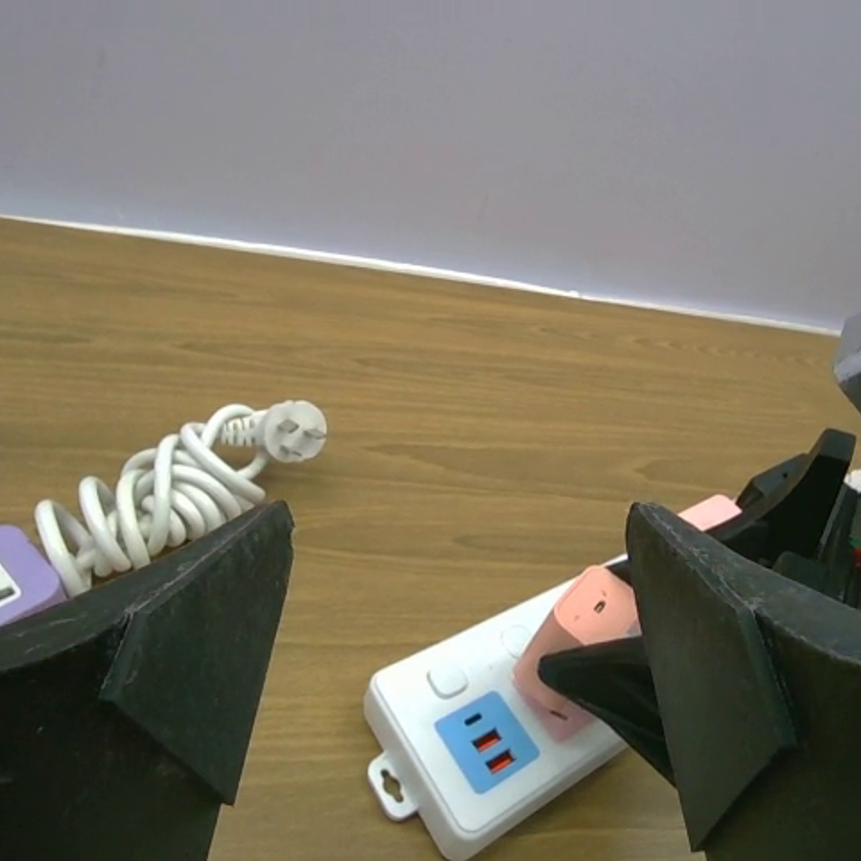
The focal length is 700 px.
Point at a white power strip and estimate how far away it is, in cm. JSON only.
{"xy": [472, 761], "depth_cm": 28.1}
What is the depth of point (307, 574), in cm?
36.4
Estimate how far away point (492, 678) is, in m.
0.31
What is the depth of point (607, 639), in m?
0.26
